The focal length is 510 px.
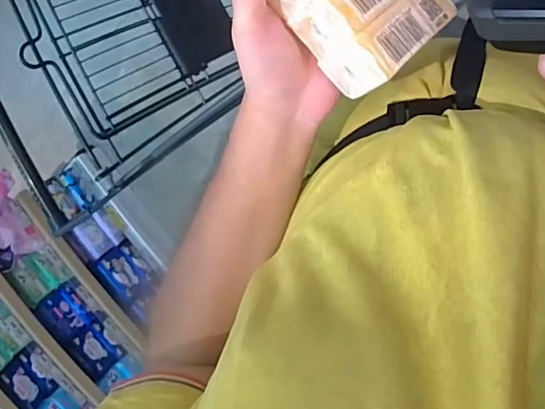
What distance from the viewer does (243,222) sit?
0.363 m

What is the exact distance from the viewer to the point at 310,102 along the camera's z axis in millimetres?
344

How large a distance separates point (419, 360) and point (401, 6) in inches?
8.41

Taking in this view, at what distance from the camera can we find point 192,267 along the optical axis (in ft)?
1.228

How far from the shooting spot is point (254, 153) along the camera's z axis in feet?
1.146

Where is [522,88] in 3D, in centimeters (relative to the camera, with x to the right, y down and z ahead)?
(18.8, -8.7, 34.0)

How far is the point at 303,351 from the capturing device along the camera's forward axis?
23.8 centimetres

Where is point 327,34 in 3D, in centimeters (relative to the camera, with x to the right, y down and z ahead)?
(3.3, -10.5, 29.8)

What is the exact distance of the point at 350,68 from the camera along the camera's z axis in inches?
12.23

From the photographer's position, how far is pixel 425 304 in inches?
9.24

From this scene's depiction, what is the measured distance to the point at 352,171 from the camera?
1.060 feet

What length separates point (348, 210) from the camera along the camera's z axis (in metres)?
0.303

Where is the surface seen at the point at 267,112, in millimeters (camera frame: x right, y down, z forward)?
(-4, -62, 338)
